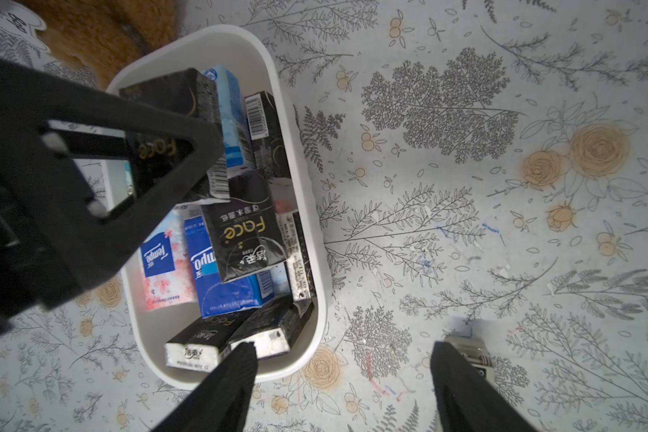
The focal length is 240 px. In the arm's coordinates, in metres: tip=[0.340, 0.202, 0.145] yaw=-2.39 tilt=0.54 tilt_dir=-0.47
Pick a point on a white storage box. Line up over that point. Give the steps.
White storage box: at (222, 44)
Where the gripper would land: (373, 283)
Gap right in the picture ≈ -0.106 m
Gap up in the picture ≈ 0.173 m
Picture right, in the arm's axes = (cos(yaw), sin(yaw)) = (cos(-2.39), sin(-2.39)) = (-0.731, -0.683)
Picture up, in the arm's axes = (-sin(yaw), cos(yaw)) = (0.683, -0.731)
Move = gap right × picture right + gap up × picture up = -0.106 × (-0.731, -0.683) + 0.173 × (0.683, -0.731) = (0.196, -0.054) m
Goal = tip + move = (0.340, 0.202) + (0.196, -0.054) = (0.536, 0.148) m
Length of the move = √(0.196² + (-0.054)²) = 0.203 m
Lined up before the move (within 0.02 m)? 0.203 ≥ 0.02, so no
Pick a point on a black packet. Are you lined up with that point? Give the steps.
Black packet: at (242, 226)
Where the gripper would land: (373, 283)
Gap right in the picture ≈ -0.081 m
Gap up in the picture ≈ 0.047 m
Picture right, in the arm's axes = (cos(yaw), sin(yaw)) = (cos(-2.39), sin(-2.39)) = (-0.731, -0.683)
Picture up, in the arm's axes = (-sin(yaw), cos(yaw)) = (0.683, -0.731)
Move = gap right × picture right + gap up × picture up = -0.081 × (-0.731, -0.683) + 0.047 × (0.683, -0.731) = (0.091, 0.021) m
Goal = tip + move = (0.340, 0.202) + (0.091, 0.021) = (0.431, 0.223) m
Length of the move = √(0.091² + 0.021²) = 0.093 m
Lined up (within 0.02 m)? 0.093 ≥ 0.02, so no
